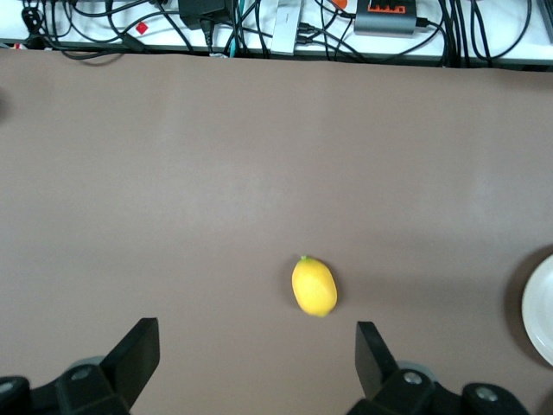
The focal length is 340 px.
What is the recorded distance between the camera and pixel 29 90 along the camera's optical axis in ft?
1.990

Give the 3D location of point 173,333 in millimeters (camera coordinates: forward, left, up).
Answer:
(566, 180, -207)

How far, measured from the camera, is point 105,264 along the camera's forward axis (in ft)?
1.909

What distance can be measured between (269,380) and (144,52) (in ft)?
2.010

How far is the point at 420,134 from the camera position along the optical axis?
0.532m

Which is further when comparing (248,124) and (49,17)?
(49,17)

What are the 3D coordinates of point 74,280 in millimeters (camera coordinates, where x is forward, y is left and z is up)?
(587, 362, -122)

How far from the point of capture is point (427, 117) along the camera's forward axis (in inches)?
20.93

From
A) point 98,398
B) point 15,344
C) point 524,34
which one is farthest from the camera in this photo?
point 15,344

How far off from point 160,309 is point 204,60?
0.433 metres

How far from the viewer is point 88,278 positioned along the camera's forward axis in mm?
585

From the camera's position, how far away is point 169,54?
58.0 centimetres

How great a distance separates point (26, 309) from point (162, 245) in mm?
281

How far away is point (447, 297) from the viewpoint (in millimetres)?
522

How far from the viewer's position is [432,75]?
20.98 inches

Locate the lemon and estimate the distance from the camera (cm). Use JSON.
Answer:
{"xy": [313, 288], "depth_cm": 48.6}

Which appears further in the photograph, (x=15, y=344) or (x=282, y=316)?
(x=15, y=344)

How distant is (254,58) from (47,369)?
662mm
